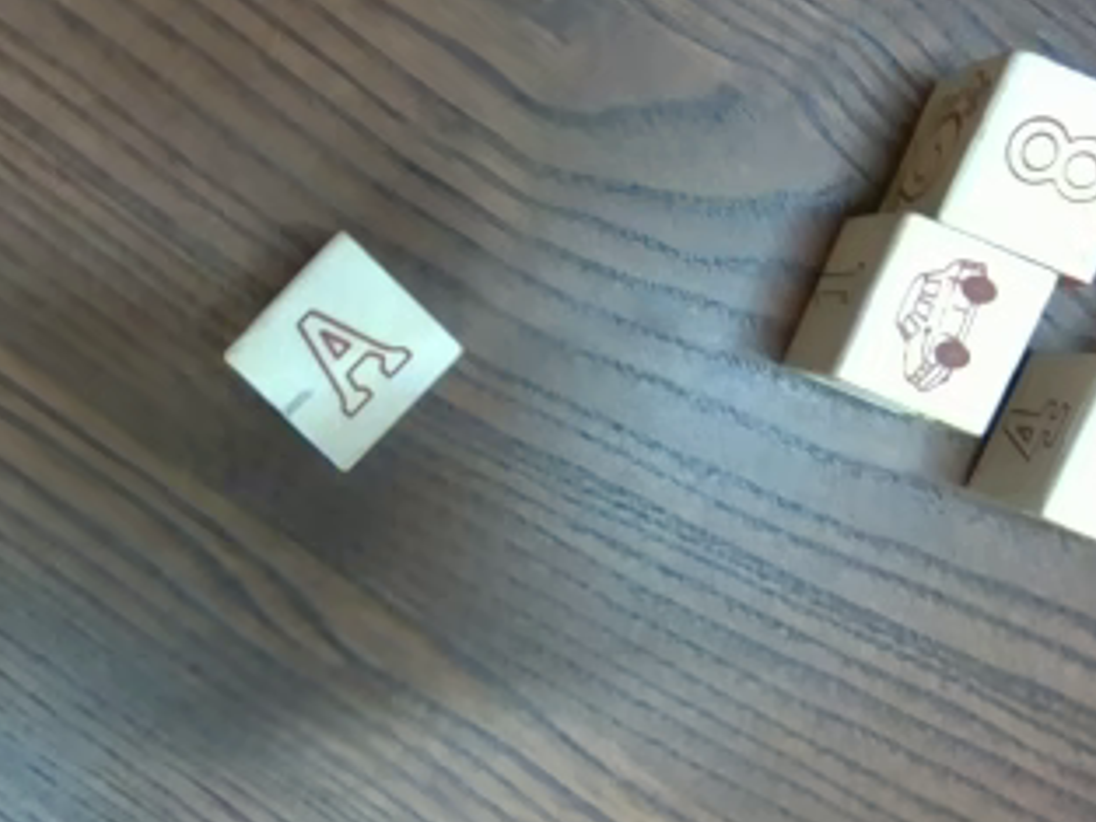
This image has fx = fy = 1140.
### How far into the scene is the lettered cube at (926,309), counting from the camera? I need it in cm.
In this image, the depth of the lettered cube at (926,309) is roughly 19.2 cm.

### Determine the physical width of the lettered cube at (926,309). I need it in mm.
To fit around the lettered cube at (926,309), the fingers should spread 36 mm.

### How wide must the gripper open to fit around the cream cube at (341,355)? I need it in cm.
Side to side, the width of the cream cube at (341,355) is about 2.9 cm.

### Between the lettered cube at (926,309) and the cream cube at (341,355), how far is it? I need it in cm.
distance from the cream cube at (341,355) to the lettered cube at (926,309) is roughly 10.0 cm

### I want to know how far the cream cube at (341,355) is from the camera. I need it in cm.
The camera sees the cream cube at (341,355) at a depth of 19.4 cm.

